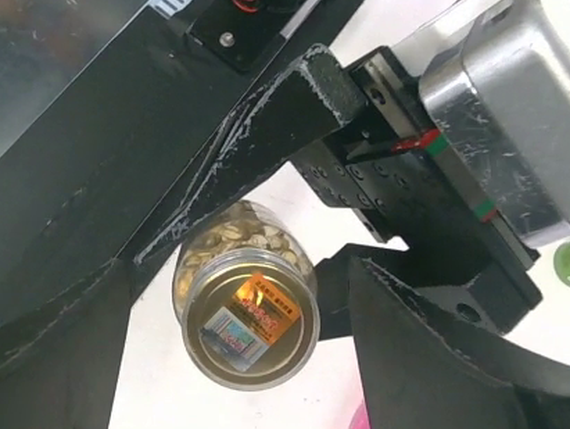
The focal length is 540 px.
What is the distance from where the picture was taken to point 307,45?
56.0cm

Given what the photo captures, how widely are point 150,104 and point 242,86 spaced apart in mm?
92

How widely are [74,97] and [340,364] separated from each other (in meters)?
0.340

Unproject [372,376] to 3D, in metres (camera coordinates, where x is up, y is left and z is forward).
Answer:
(-0.037, -0.020, 0.126)

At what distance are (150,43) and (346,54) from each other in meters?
0.205

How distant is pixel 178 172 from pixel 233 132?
1.005ft

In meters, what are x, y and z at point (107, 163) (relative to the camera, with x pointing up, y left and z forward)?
(0.045, 0.155, 0.462)

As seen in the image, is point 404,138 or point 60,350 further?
point 404,138

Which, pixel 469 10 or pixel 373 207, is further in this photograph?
pixel 373 207

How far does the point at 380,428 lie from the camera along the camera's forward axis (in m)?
0.119

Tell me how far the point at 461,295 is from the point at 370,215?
6.7cm

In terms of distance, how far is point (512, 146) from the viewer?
10.5cm

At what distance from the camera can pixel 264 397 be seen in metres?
0.474

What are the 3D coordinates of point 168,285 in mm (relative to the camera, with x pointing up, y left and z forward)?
(-61, 102, 465)

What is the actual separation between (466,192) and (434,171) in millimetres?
11

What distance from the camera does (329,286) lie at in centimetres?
22.2

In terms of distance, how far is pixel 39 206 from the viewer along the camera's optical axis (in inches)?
17.15

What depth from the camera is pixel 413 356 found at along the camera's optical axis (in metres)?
0.097

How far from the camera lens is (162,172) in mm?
478

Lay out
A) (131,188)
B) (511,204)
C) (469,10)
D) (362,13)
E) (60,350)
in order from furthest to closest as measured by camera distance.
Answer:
(362,13) > (131,188) > (469,10) > (511,204) > (60,350)

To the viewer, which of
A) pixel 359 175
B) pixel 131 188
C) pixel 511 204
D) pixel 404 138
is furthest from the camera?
pixel 131 188

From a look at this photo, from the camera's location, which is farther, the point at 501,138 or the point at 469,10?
the point at 469,10

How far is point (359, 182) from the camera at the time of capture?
0.679 feet
